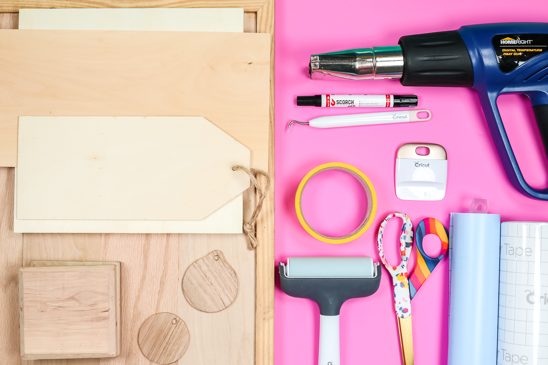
Operator: How far from the camera would you say the square wood block at (69, 310) is in m? Round it. Format: JSON
Robot: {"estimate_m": 0.47}
Operator: Before the grasp: does the heat gun metal nozzle at (359, 64) fit within a 0.01 m grip aperture? Format: JSON
Robot: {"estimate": false}
Operator: narrower than 0.028 m, the cricut scraper tool at (421, 172)? Format: JSON
Robot: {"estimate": false}
